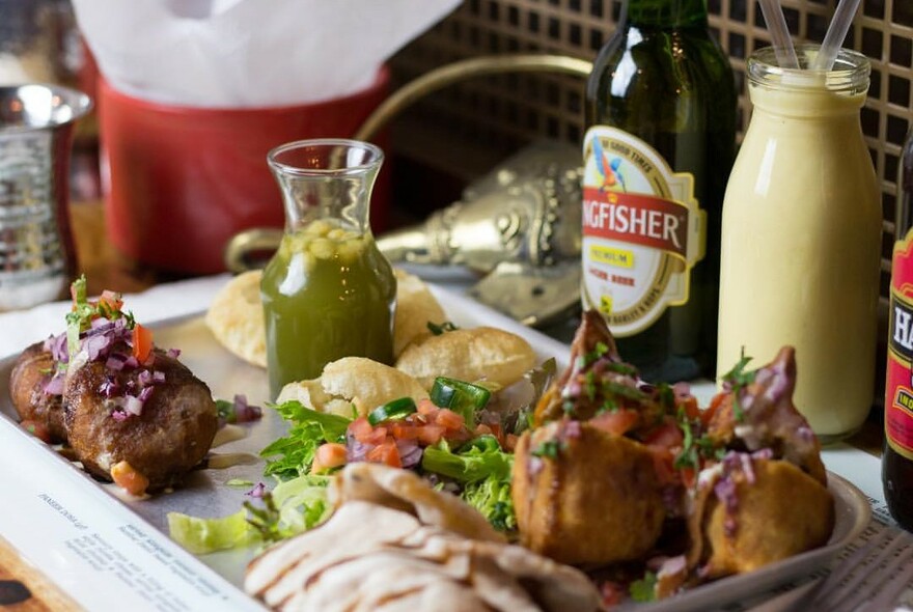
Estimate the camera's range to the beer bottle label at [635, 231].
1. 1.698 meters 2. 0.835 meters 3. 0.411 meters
2. 0.835 meters
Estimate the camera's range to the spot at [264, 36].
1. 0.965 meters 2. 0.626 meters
1. 0.965 meters
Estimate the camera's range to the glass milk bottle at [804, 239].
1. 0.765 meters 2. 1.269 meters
1. 0.765 meters
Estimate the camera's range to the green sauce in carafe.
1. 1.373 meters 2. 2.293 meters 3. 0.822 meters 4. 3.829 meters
3. 0.822 meters
